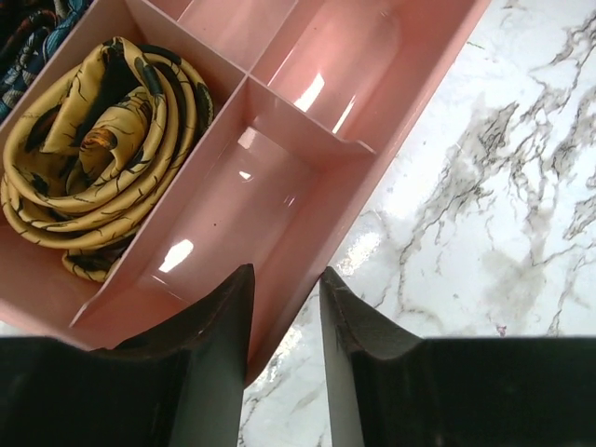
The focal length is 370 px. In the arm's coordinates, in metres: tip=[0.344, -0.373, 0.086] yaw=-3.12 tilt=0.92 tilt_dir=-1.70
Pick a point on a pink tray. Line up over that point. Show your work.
Pink tray: pixel (321, 84)
Where the gripper would land: (284, 273)
Gap right in the picture ≈ 0.031 m
Gap up in the picture ≈ 0.106 m
Picture right, in the arm's axes = (cos(yaw), sin(yaw)) = (cos(-3.12), sin(-3.12)) = (-1.000, -0.022)
Picture up, in the arm's axes = (-sin(yaw), cos(yaw)) = (0.022, -1.000)
Move = gap right · picture right + gap up · picture up = 0.031 · (-1.000, -0.022) + 0.106 · (0.022, -1.000) = (-0.029, -0.107) m
New position = tip + move = (0.344, -0.373) + (-0.029, -0.107) = (0.315, -0.480) m
Length of the move = √((-0.029)² + (-0.107)²) = 0.111 m
Lined up before moving (within 0.02 m)? 0.111 ≥ 0.02, so no
